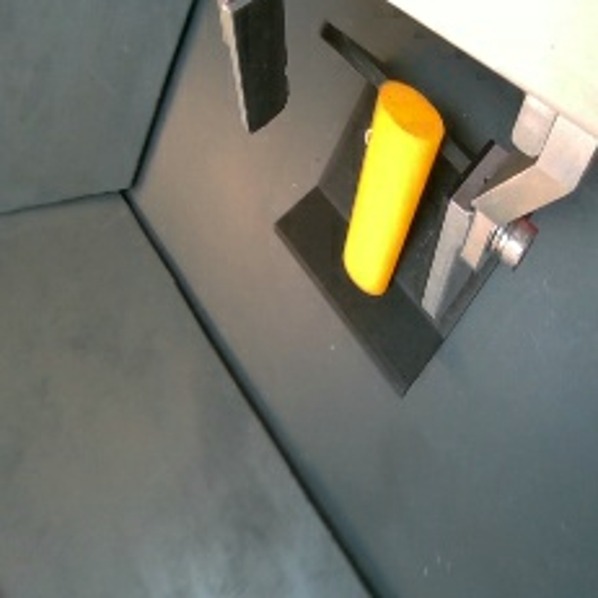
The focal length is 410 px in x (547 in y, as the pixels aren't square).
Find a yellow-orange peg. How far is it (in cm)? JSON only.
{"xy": [405, 130], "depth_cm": 17.9}
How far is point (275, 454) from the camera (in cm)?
32.6
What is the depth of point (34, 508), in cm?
31.0
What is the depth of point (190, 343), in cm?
35.8
